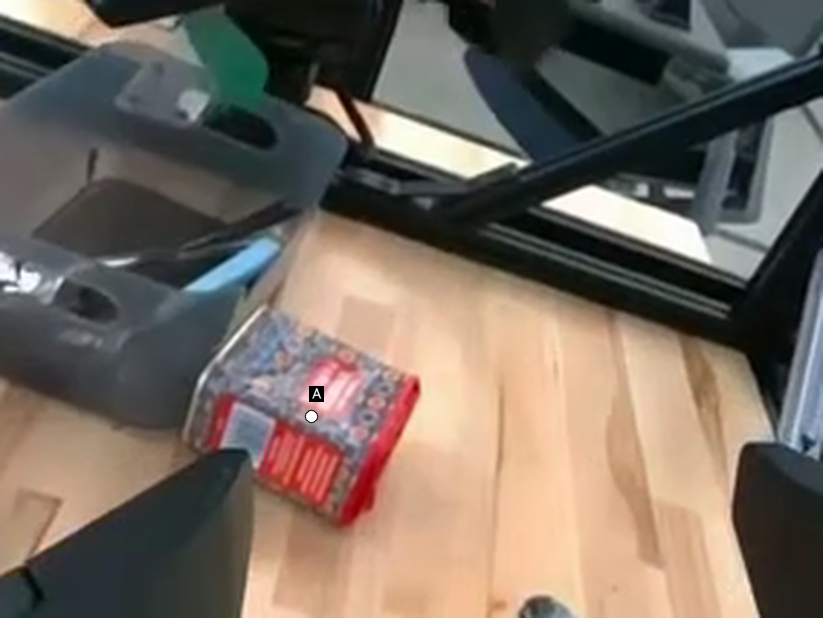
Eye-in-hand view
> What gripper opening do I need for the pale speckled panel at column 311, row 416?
8.2 cm.
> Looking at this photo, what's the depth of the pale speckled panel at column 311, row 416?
38.2 cm.
